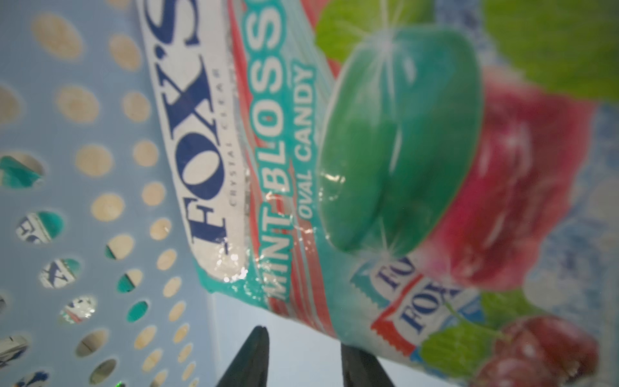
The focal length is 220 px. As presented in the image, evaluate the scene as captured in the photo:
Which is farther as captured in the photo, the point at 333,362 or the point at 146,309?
the point at 333,362

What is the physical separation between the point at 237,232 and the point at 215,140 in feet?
0.087

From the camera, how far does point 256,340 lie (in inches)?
3.25

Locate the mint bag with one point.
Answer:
[398,141]

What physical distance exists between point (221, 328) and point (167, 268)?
6.4cm

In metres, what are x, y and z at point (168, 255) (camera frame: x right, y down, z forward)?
(-0.057, 0.019, 0.091)

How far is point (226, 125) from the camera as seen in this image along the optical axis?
0.194ft

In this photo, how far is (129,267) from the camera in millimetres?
78

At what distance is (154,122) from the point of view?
0.072 m

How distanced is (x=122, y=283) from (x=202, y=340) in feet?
0.225

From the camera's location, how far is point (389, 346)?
0.065 m

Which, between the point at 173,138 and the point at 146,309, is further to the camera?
the point at 146,309

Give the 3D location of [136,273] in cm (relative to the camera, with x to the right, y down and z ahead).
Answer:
(-6.3, 2.4, 8.1)

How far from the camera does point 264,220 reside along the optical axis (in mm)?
64

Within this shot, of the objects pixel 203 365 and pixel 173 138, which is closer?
pixel 173 138

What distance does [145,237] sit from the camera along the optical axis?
8.1cm

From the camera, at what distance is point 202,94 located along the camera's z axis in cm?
5.8

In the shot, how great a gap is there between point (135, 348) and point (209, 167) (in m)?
0.081
